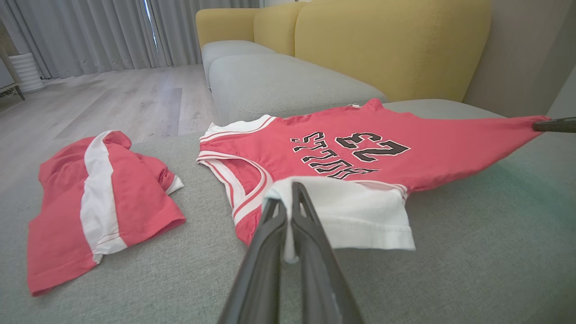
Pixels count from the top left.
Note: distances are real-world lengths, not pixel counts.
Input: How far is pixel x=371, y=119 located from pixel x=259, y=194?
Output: 30.4 centimetres
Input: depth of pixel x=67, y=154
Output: 29.8 centimetres
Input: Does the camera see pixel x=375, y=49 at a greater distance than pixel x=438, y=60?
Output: Yes
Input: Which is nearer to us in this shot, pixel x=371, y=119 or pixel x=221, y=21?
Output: Pixel x=371, y=119
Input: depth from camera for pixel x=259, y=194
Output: 24.7 centimetres
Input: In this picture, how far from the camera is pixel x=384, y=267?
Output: 20.6 centimetres
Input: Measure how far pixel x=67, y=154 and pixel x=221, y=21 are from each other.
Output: 264.9 centimetres
